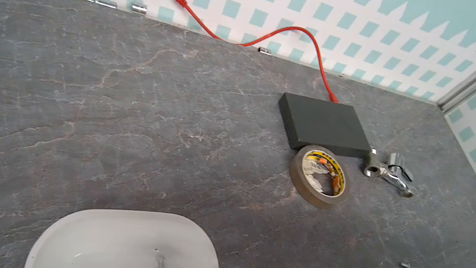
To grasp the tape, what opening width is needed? 97mm.
